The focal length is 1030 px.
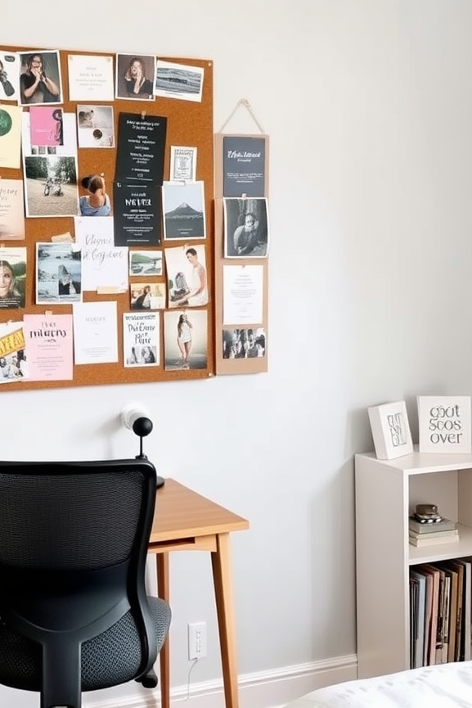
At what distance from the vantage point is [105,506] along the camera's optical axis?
2.21 m

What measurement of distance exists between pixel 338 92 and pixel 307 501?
130 centimetres

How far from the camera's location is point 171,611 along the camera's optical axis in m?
2.89

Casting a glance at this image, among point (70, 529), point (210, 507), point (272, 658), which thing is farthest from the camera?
point (272, 658)

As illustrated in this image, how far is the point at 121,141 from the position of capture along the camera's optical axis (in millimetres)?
2922

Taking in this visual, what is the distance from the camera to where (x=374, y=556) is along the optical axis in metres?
3.28

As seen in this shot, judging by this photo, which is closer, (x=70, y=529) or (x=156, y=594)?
(x=70, y=529)

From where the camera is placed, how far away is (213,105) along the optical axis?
3051mm

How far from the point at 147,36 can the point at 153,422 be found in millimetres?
1128

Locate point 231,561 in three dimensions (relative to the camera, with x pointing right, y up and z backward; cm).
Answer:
(-1, -57, -281)

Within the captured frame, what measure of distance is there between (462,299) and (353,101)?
77cm

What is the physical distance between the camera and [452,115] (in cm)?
344

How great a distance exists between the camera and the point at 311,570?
333 cm

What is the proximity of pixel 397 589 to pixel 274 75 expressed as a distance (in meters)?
1.61

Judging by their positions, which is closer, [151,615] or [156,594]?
[151,615]

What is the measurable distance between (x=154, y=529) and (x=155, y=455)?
573 mm

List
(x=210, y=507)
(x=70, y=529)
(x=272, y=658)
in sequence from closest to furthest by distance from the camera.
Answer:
(x=70, y=529), (x=210, y=507), (x=272, y=658)

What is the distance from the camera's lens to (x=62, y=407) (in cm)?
293

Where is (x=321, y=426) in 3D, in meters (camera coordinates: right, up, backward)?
(0.27, -0.23, -3.31)

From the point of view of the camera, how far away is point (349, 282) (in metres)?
3.32

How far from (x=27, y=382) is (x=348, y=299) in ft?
3.55

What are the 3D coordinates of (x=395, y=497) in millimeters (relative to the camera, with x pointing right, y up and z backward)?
(483, -434, -3148)

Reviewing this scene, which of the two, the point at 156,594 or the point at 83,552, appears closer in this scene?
the point at 83,552
